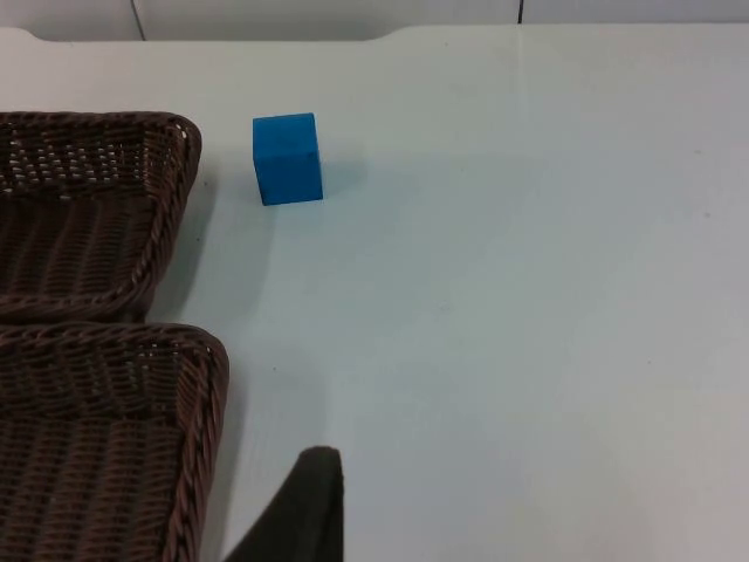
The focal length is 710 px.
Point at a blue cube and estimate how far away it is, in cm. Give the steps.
Pixel: (284, 139)
Edges: (281, 116), (291, 201)
Span in the image = √((291 - 281)² + (201 - 116)²) = 86 px
Actual span ≈ 6.6 cm
Distance = focal length × actual span / span in the image = 710 × 6.6 / 86 = 54.5 cm
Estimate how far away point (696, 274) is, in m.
0.50
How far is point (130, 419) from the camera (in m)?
0.43
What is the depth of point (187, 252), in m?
0.54
